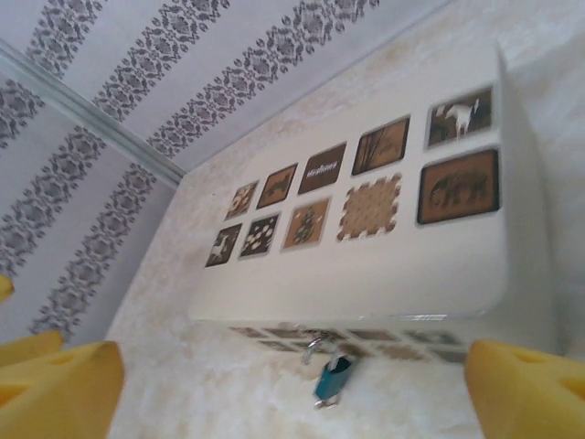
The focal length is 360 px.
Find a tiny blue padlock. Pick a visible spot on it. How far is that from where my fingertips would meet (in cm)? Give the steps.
Where the fingertips would meet: at (295, 359), depth: about 9.3 cm
Tiny blue padlock: at (335, 372), depth: about 24.2 cm
Forward = object depth - fingertip depth = 24.2 - 9.3 = 14.9 cm
Right of the fingertips: about 2.9 cm
Down from the fingertips: about 6.6 cm
Distance = sqrt(forward^2 + right^2 + down^2) = sqrt(14.9^2 + 2.9^2 + 6.6^2) = 16.6 cm
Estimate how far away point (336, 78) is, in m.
0.54
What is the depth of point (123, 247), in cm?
78.1
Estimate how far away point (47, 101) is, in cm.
74.0
